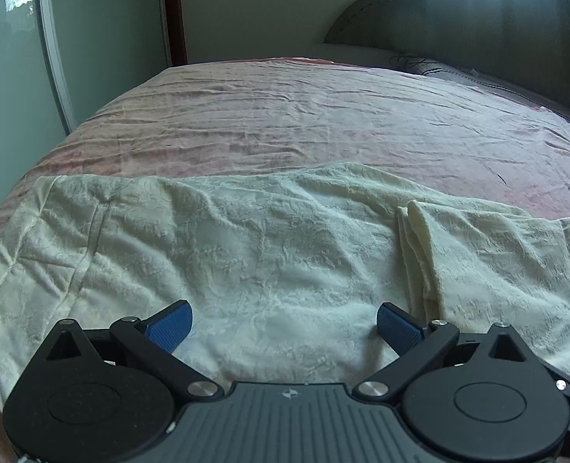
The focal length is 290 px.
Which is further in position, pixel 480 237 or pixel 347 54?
pixel 347 54

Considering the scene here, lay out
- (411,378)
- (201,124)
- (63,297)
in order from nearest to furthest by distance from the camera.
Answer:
(411,378)
(63,297)
(201,124)

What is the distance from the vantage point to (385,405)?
5.4 centimetres

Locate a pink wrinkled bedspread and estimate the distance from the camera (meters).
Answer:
(292, 112), 0.376 meters

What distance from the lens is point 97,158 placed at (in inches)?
11.21

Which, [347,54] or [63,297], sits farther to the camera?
[347,54]

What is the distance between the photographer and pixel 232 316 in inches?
6.09

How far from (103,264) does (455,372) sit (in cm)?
19.7

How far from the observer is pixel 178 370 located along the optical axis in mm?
67

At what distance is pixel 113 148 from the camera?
0.301 metres

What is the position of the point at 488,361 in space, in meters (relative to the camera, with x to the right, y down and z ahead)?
(0.057, 0.036, 0.061)

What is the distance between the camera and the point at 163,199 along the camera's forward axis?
7.83 inches

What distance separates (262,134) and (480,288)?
0.876 feet

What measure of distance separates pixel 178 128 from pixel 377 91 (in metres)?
0.355

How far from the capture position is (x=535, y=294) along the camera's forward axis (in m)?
0.150

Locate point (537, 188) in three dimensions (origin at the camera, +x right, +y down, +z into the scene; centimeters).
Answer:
(33.0, -5.9, 27.1)

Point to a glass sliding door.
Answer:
(20,73)

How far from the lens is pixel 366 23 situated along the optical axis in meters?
1.148

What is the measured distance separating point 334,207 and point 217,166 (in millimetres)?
125
